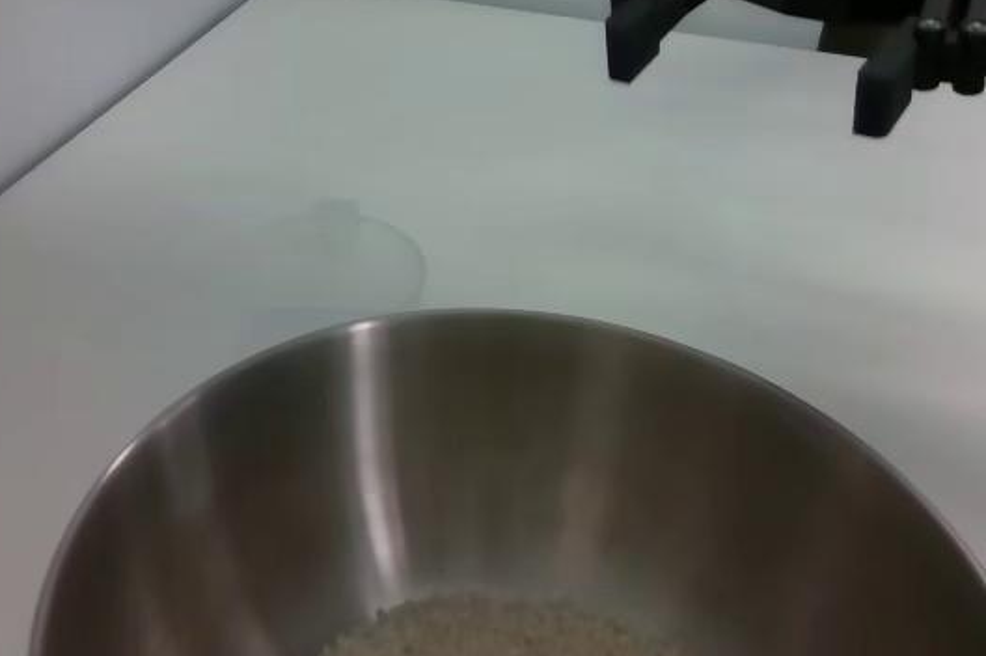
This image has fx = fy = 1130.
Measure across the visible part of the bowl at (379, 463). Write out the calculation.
Physical size: about 20.4 cm
Edges: (92, 492), (914, 492)
Size in pixels = 914 - 92 = 822 px
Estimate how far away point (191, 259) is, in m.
0.534
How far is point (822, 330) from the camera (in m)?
0.495
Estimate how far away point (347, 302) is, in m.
0.507
